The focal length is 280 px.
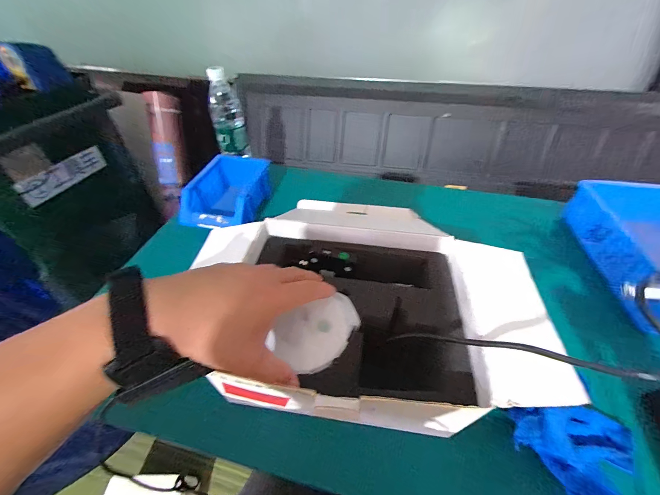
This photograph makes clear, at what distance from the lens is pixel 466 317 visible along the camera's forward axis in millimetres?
304

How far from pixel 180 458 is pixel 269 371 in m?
0.883

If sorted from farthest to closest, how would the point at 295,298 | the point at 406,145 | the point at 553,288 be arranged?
the point at 406,145
the point at 553,288
the point at 295,298

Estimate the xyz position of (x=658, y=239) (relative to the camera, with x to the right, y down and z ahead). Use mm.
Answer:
(569, -14, 480)

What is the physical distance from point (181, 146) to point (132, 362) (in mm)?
1484

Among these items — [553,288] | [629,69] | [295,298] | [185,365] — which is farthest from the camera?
[629,69]

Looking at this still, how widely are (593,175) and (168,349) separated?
3.751 feet

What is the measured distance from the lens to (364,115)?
0.868 metres

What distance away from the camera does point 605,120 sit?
0.776m

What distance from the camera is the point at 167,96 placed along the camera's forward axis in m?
1.238

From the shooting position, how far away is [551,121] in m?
0.786

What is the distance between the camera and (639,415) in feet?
1.106

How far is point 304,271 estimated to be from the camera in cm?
31.0

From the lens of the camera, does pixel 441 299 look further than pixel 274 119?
No

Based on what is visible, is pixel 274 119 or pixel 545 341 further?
pixel 274 119

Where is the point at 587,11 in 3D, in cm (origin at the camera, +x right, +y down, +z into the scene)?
(97.0, -88.9, 104.4)

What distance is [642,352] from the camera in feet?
1.249

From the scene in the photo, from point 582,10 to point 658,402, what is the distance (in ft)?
4.596

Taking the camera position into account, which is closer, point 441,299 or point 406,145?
point 441,299

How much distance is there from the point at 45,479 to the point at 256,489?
0.764 m

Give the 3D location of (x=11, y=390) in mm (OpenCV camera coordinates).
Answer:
(-181, 81, 157)

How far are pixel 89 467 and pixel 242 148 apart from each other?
3.515 feet

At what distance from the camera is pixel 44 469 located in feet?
2.370
